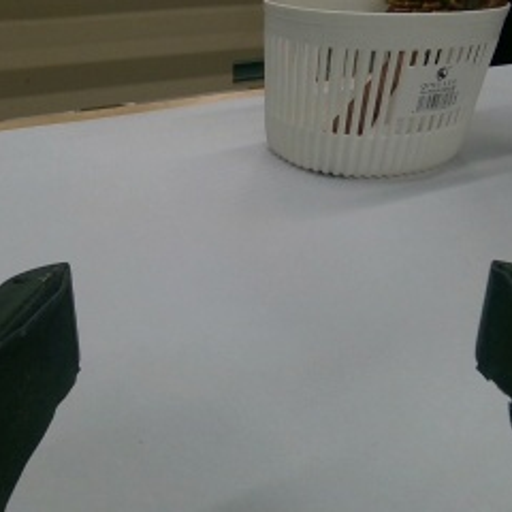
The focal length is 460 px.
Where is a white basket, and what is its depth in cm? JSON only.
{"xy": [374, 71], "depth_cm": 26.6}
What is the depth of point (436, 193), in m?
0.294
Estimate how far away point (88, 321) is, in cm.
19.9
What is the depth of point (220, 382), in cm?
17.1
